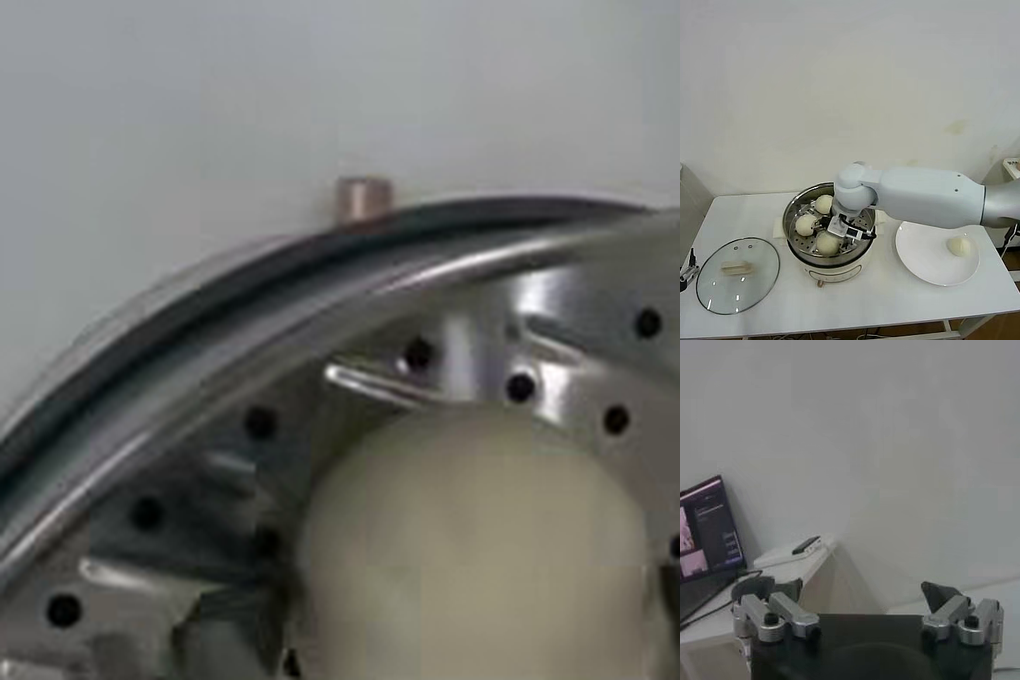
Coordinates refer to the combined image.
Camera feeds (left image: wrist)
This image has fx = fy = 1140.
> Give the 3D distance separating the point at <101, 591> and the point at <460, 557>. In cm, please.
~7.1 centimeters.
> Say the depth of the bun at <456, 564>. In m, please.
~0.231 meters.
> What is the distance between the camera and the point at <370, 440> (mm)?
~250 millimeters.
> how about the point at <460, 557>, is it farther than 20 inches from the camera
No.
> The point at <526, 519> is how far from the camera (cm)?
~23.3 centimeters.
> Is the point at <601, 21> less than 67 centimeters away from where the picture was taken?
Yes.
